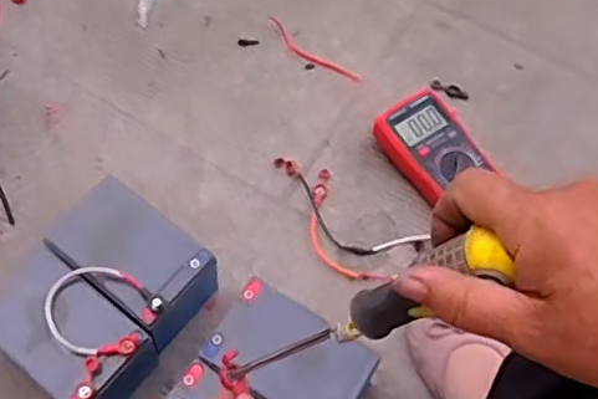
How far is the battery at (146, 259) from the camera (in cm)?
75.7
